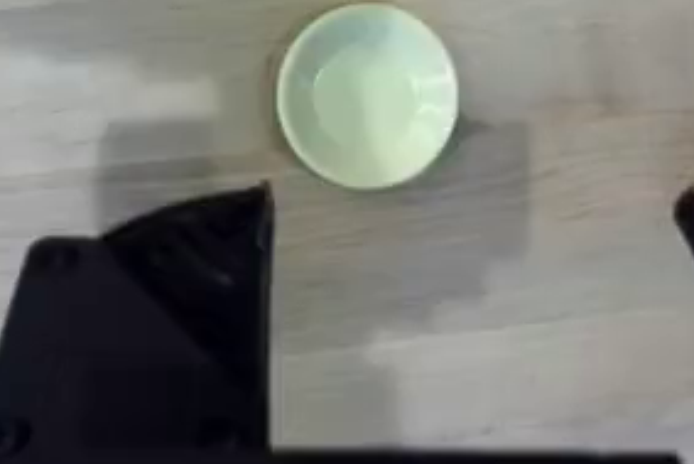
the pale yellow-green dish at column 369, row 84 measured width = 8cm
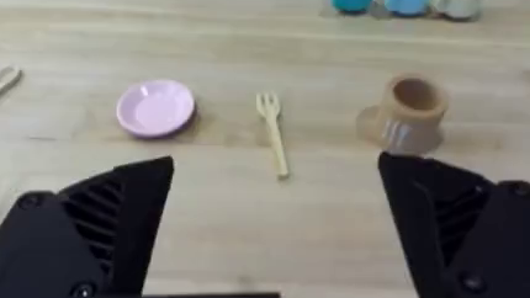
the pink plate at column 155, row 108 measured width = 8cm
